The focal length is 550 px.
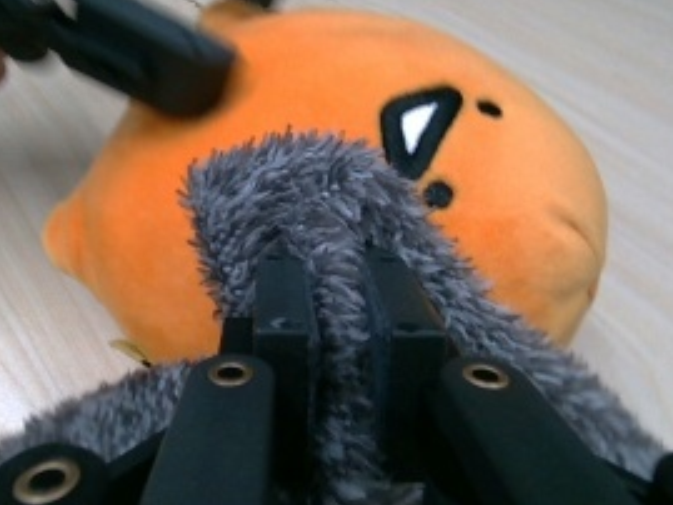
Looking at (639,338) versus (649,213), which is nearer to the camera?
(639,338)

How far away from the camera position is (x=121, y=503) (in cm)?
6.1

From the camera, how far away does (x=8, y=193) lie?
0.221 metres

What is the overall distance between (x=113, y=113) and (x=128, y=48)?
15.8 cm

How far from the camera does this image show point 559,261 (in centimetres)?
11.3

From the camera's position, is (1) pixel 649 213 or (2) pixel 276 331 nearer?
(2) pixel 276 331

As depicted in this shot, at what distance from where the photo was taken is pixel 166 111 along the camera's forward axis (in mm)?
124

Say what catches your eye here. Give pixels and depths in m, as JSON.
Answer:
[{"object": "orange plush", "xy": [344, 86], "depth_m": 0.130}, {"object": "grey fuzzy cloth", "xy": [306, 211], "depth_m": 0.106}]

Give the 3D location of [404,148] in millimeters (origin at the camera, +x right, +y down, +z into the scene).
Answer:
(15, -23, 124)

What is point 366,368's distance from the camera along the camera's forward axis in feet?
0.277

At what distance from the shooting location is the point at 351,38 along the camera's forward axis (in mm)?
144

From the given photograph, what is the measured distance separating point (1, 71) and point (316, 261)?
148mm

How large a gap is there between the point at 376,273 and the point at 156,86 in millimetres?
65

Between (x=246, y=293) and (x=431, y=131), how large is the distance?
59 millimetres

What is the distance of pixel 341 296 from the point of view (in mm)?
91

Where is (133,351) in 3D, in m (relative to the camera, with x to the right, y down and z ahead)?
(-0.069, 0.034, 0.179)

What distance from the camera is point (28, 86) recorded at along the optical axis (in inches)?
10.72

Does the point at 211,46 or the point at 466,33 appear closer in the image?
the point at 211,46
